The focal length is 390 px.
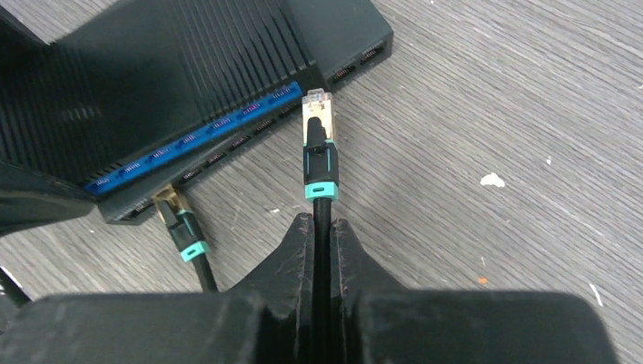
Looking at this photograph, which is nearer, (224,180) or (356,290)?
(356,290)

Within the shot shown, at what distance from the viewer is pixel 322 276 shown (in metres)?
0.110

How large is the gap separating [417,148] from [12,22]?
0.590 feet

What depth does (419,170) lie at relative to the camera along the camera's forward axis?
0.187 m

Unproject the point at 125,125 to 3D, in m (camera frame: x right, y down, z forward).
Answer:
(-0.078, -0.022, 0.157)

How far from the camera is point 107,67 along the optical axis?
0.535 feet

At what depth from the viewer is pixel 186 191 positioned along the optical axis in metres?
0.203

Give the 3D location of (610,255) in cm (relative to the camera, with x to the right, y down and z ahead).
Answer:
(12.7, 3.2, 16.7)

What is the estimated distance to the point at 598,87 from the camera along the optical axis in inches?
7.07

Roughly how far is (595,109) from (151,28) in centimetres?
20.2

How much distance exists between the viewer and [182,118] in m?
0.155

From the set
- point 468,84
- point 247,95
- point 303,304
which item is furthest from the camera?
point 468,84

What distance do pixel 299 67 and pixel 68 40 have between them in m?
0.102

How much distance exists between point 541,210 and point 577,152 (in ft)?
0.105

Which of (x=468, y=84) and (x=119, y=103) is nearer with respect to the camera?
(x=119, y=103)

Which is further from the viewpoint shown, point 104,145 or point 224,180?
point 224,180

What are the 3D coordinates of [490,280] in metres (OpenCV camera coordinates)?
(0.076, 0.044, 0.173)

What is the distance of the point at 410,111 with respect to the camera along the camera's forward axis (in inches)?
7.56

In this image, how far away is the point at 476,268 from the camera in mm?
175

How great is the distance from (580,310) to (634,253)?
0.175 meters

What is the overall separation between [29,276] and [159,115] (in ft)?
0.424

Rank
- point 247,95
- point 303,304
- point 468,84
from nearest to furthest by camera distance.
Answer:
point 303,304, point 247,95, point 468,84

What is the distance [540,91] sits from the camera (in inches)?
7.22
